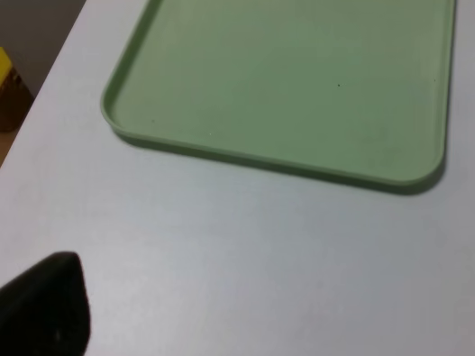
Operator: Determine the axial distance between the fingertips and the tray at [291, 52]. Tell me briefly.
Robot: That'd be 33.8 cm.
